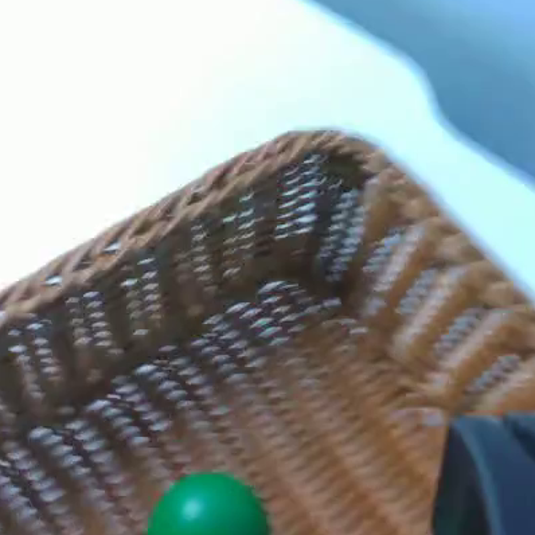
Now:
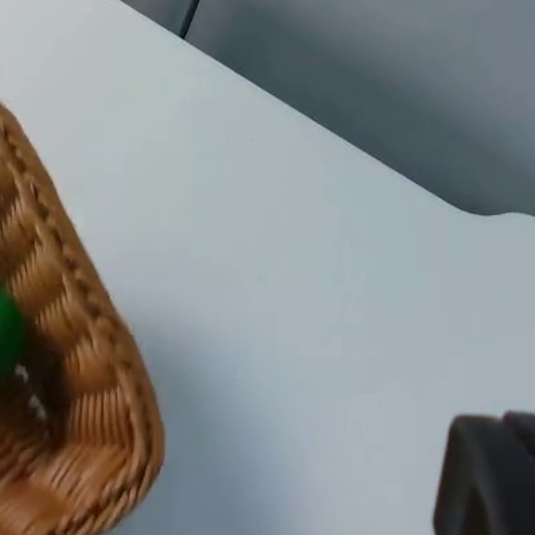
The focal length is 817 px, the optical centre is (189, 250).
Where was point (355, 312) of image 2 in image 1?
out of view
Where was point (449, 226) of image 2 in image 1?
out of view
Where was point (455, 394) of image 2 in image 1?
out of view
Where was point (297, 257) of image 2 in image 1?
out of view
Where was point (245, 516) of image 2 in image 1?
out of view
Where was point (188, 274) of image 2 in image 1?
out of view
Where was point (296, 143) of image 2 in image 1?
out of view
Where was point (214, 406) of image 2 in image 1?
out of view
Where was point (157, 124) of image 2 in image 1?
out of view
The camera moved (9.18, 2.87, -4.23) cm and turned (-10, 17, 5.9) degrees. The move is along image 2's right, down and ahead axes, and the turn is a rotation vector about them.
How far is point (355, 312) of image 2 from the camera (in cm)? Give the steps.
Same point in image 1: out of view, so can't triangulate
Estimated depth ≈ 49.3 cm
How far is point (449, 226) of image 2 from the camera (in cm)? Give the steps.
Same point in image 1: out of view, so can't triangulate
Estimated depth ≈ 53.6 cm
